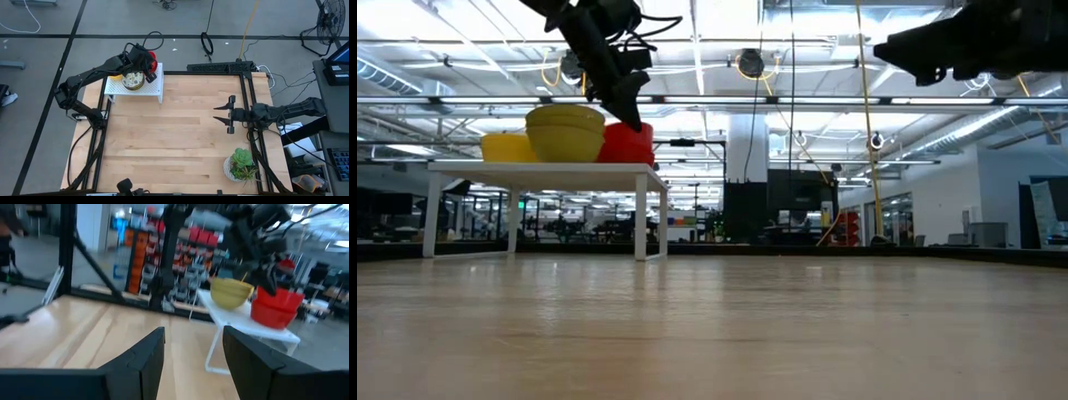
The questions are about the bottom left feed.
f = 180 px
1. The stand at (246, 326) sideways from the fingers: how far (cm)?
About 16.9 centimetres to the right.
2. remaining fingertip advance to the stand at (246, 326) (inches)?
The stand at (246, 326): 11.7 inches.
